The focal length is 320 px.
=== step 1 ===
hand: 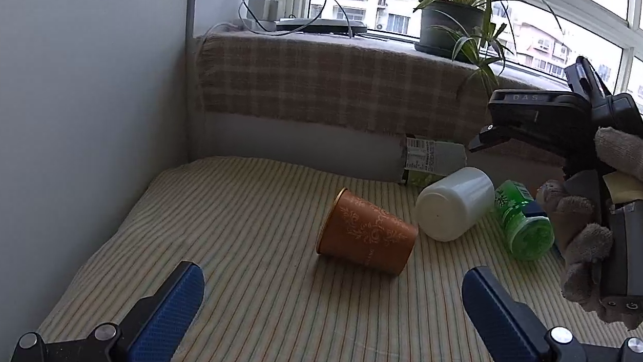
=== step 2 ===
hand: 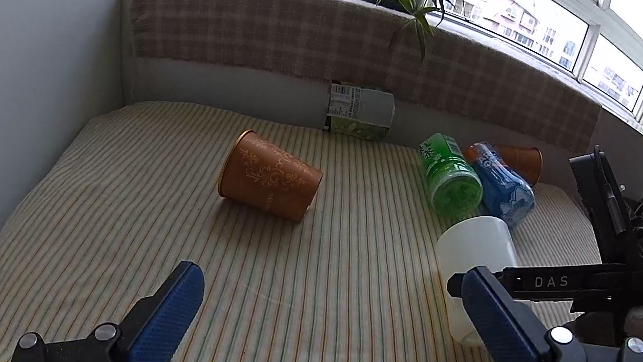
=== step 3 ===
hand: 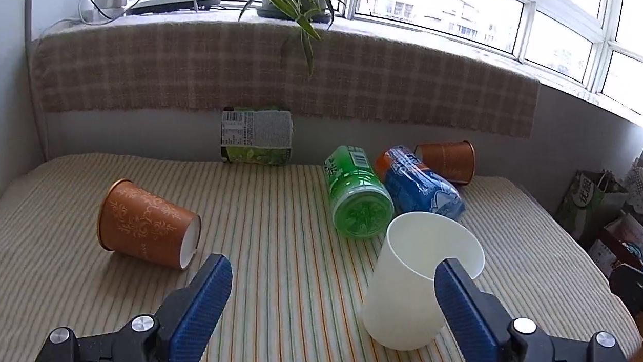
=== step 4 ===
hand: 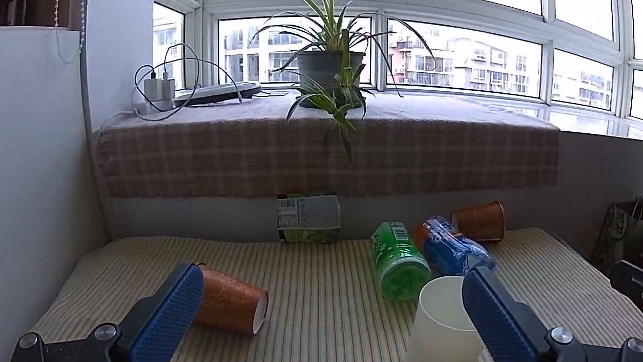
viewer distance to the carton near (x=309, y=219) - 48.2cm.
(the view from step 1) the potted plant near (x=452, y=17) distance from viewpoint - 49.0cm.
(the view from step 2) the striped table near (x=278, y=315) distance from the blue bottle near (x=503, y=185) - 31.8cm.
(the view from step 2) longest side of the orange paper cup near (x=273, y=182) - 8.6cm.
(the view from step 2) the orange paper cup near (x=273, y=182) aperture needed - 6.0cm.
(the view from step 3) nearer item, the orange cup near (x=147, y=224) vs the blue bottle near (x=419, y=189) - The orange cup.
